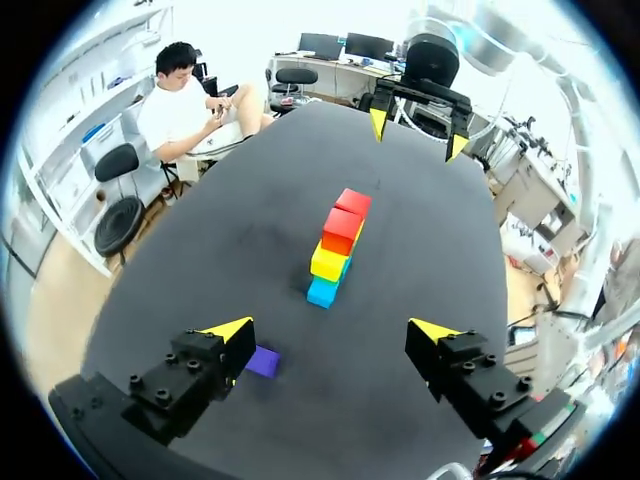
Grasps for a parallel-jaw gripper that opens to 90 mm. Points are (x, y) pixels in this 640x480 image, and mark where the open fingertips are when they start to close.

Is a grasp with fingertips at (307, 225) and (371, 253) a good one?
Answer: Yes

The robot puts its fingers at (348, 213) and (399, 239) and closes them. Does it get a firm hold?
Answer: No

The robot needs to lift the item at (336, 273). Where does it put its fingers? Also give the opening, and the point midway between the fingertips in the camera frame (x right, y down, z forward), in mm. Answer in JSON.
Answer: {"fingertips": [[317, 226], [364, 246]], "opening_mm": 55, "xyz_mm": [12, -9, 225]}

